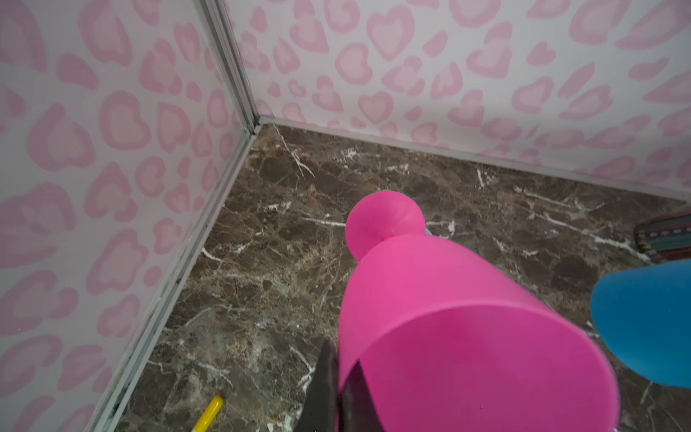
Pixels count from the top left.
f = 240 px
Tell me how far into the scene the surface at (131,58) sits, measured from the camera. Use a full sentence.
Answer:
The surface at (131,58) is at a depth of 31.4 cm.
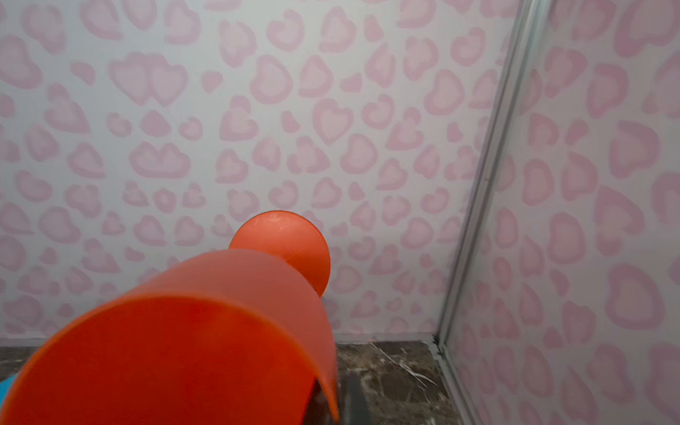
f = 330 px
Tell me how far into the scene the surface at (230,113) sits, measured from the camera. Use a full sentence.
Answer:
The surface at (230,113) is at a depth of 55.9 cm.
